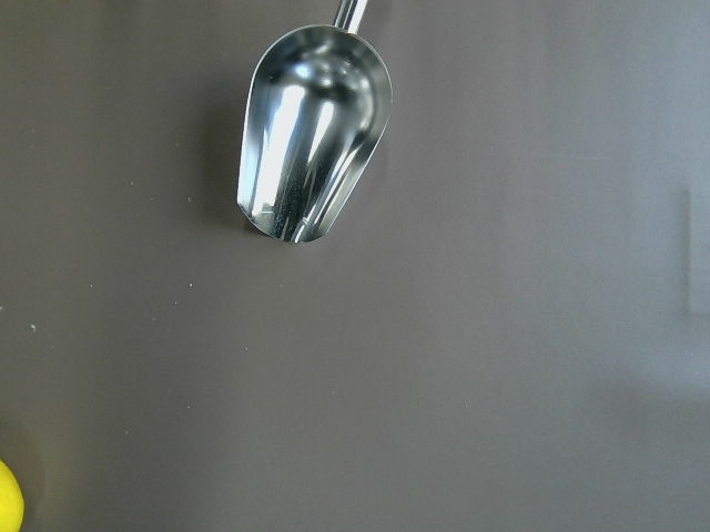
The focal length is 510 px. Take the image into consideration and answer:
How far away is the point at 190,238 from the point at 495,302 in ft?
0.754

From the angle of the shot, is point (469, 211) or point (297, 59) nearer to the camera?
point (297, 59)

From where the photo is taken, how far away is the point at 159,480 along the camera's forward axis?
35.7 centimetres

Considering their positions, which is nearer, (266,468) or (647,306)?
(266,468)

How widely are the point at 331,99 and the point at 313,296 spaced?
0.143 metres

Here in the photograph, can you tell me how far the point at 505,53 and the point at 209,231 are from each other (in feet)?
0.874

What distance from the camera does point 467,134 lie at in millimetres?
394

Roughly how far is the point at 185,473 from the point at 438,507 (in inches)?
7.08

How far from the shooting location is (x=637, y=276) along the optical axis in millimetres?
390

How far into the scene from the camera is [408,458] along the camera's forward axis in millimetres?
367

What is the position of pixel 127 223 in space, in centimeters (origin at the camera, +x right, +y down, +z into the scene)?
(-16.7, -3.0, 37.4)

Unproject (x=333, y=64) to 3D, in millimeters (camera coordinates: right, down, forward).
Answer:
(-16, -142, 363)

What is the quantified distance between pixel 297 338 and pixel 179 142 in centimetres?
17.0

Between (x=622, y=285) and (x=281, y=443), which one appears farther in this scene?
(x=622, y=285)

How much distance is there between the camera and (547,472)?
0.372 m

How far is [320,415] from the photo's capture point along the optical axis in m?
0.367

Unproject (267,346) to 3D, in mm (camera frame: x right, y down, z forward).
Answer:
(-64, 59, 370)

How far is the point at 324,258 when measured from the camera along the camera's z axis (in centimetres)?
37.9

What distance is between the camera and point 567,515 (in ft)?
1.211

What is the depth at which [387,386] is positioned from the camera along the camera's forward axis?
0.372 meters

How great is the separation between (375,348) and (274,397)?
8.0cm
